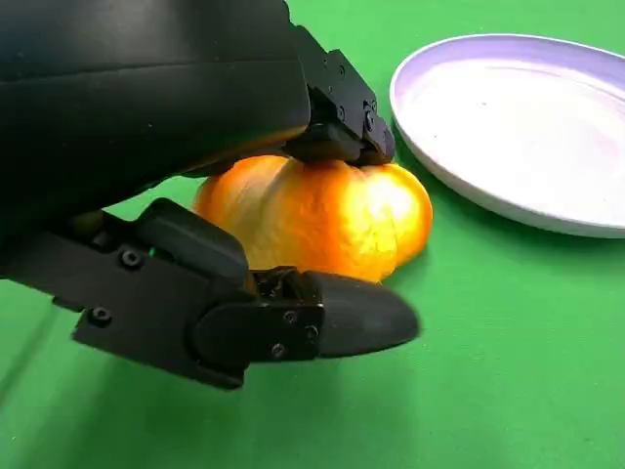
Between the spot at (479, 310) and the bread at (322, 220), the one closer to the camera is the bread at (322, 220).
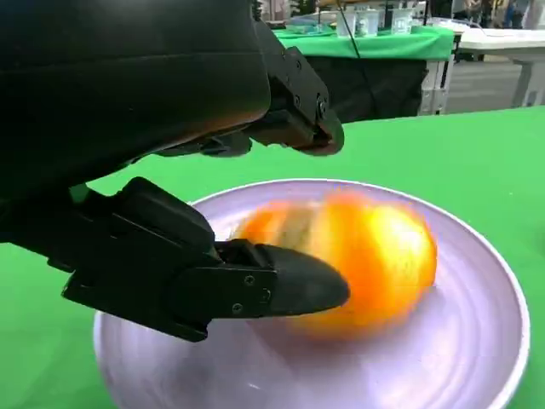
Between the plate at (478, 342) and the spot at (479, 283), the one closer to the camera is the plate at (478, 342).
